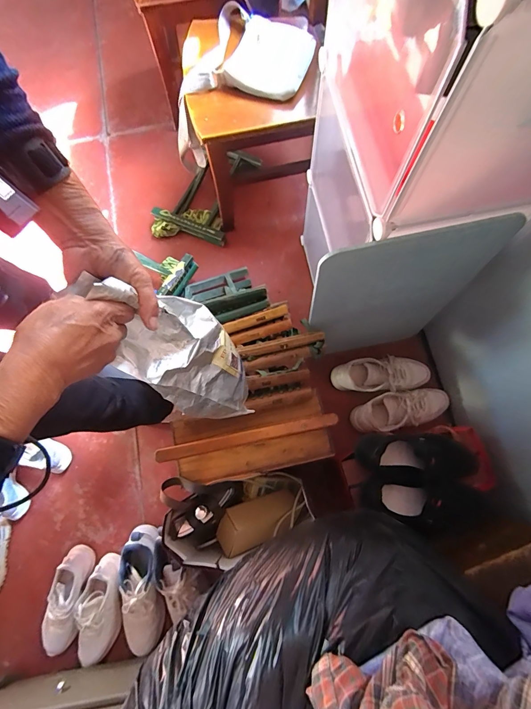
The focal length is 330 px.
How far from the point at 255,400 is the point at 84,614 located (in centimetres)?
72.7

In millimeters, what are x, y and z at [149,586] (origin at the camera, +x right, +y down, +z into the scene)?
(-301, 601, 859)

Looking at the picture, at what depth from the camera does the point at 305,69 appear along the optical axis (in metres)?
0.81

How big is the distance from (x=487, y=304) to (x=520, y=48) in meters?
0.57

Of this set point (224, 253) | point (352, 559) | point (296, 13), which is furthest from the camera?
point (224, 253)

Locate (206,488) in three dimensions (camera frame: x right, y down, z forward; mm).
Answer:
(-132, 302, 743)

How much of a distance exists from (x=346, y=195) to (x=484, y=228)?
0.33 meters

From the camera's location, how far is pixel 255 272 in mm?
1228

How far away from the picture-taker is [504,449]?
797 millimetres

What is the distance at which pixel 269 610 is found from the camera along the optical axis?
427 millimetres

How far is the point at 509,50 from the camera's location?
314 millimetres

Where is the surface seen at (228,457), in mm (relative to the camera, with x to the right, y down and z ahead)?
(-88, 247, 793)

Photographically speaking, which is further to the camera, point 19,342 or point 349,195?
point 349,195

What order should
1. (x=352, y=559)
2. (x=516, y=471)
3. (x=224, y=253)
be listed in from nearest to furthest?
(x=352, y=559) → (x=516, y=471) → (x=224, y=253)

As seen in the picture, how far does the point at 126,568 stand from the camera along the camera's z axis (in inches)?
34.66

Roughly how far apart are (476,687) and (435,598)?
0.08m

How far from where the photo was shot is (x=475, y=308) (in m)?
0.82

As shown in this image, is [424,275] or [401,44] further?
[424,275]

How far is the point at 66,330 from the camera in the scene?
29.3cm

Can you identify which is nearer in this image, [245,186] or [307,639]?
[307,639]

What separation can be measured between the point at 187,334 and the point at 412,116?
43.5 cm

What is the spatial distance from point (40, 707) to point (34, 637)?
25.3cm

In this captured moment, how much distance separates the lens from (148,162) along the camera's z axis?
134.6 centimetres
